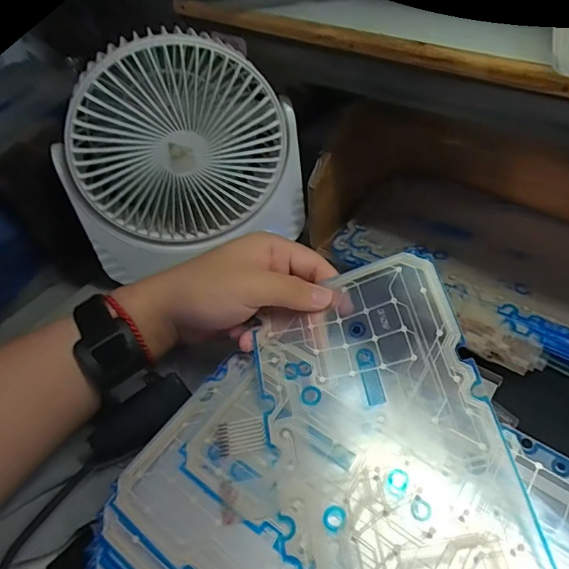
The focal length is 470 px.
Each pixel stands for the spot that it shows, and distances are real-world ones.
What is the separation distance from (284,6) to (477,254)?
0.248m

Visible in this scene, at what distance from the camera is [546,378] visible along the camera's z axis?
0.334 meters

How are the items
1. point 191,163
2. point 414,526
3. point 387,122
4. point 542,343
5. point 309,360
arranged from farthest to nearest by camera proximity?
point 387,122
point 191,163
point 542,343
point 309,360
point 414,526

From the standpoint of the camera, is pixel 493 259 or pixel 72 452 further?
pixel 493 259

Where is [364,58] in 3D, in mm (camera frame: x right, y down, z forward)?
(51, -145, 302)

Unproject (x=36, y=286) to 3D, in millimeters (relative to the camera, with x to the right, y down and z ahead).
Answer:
(-246, 2, 467)

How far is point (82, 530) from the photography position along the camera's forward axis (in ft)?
0.967

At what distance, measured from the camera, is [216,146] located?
1.257ft

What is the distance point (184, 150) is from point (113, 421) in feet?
0.689

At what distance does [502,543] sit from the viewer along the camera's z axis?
0.775 feet

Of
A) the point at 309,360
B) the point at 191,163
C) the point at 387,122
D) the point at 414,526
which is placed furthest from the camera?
the point at 387,122

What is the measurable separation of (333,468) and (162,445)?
0.107 meters

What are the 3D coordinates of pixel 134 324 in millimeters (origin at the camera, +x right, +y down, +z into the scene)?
(-100, 26, 315)

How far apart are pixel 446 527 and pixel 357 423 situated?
6.8 cm

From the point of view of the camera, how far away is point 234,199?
0.417 metres

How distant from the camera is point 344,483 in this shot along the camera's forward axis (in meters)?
0.256

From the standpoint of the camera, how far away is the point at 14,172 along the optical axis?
38.4 centimetres

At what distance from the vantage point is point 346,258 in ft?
1.348

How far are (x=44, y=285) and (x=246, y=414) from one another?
11.72 inches

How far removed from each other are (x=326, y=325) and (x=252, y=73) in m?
0.191

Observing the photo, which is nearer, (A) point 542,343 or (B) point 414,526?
(B) point 414,526

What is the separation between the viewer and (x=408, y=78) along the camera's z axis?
0.959ft

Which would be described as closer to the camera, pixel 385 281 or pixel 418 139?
pixel 385 281
